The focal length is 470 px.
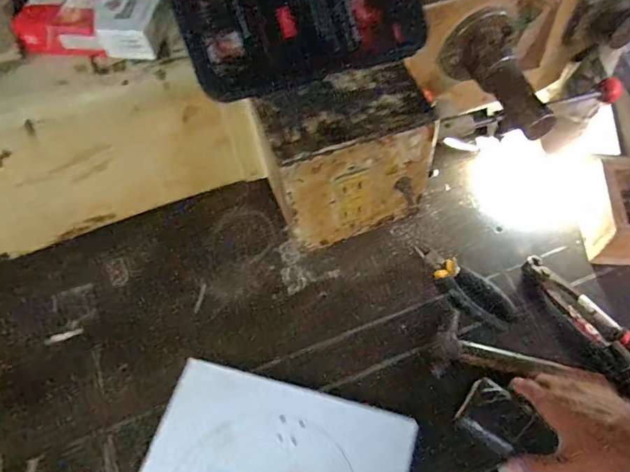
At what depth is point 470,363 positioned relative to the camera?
53.5cm

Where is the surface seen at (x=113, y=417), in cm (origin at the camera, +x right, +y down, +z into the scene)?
(-22.0, 20.2, 55.6)

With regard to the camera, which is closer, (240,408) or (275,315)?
(240,408)

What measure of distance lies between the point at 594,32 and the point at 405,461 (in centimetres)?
50.3

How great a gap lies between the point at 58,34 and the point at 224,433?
393 mm

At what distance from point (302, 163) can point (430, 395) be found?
14.48 inches

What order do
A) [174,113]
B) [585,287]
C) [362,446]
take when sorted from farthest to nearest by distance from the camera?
[585,287] → [362,446] → [174,113]

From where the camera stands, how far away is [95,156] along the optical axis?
0.396m

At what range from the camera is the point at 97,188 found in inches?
16.78

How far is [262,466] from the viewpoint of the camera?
1.624 ft

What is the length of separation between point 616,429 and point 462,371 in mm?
184

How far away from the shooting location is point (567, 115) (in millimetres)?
564

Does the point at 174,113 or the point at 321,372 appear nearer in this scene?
the point at 174,113

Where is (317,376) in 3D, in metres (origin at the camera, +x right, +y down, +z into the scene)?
(0.006, 0.177, 0.596)

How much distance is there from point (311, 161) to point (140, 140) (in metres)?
0.154

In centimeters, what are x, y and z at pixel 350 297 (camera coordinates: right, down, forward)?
(4.8, 8.0, 60.4)

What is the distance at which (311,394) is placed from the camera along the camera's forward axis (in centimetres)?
52.4

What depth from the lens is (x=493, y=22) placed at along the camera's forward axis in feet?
1.269

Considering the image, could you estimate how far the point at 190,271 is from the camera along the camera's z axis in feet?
2.062

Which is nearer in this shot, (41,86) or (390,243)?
(41,86)

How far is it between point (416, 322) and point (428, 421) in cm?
11.8

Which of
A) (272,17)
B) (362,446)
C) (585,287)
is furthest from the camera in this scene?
(585,287)

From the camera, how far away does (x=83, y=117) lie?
359 mm
